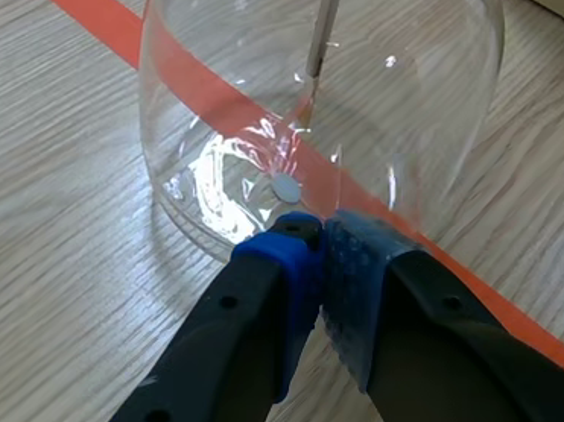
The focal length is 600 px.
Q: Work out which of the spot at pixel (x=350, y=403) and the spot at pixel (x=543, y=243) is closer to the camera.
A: The spot at pixel (x=350, y=403) is the nearer one.
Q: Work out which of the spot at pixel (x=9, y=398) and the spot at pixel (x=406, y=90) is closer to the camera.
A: The spot at pixel (x=406, y=90) is the nearer one.
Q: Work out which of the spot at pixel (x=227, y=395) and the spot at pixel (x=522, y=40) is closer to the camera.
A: The spot at pixel (x=227, y=395) is the nearer one.
